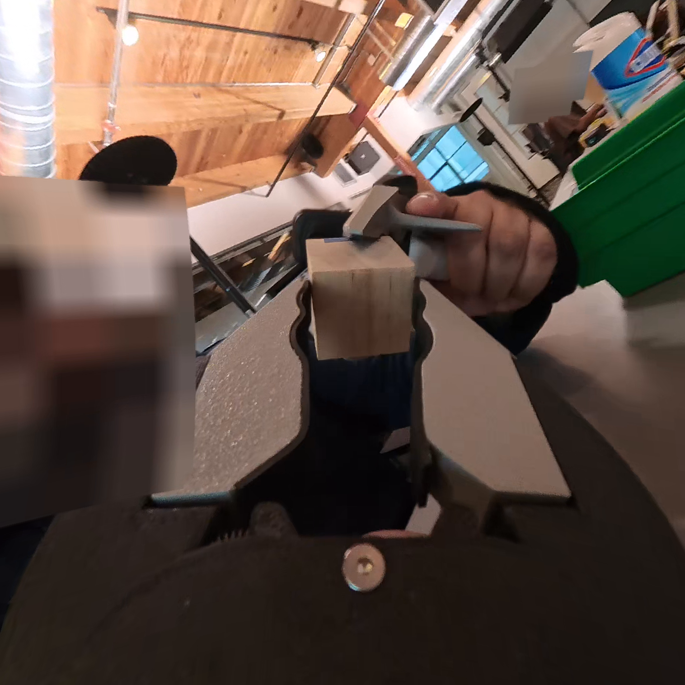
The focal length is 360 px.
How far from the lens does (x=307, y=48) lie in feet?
12.743

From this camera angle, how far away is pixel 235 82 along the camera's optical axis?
11.963 feet

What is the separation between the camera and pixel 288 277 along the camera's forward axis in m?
0.973

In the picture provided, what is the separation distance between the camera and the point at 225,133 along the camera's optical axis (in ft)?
13.676

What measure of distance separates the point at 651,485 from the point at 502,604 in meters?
0.171

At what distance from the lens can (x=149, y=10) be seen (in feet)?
8.149

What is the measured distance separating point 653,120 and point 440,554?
1.695 feet

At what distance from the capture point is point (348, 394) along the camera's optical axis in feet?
1.452

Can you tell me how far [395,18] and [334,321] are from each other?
538.8cm

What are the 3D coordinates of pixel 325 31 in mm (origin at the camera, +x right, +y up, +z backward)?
(-192, 3536, -3866)

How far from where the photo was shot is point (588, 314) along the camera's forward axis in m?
0.329

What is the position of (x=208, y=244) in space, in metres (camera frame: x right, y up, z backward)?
(-1.538, 1.167, -4.211)

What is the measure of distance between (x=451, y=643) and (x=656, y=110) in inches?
20.65

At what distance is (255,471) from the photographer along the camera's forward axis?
0.226 ft

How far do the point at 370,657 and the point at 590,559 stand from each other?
36 mm

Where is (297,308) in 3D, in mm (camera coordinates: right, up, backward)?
(-14, 11, -113)

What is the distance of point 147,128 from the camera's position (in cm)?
300.3

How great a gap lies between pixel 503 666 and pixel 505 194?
0.781 feet
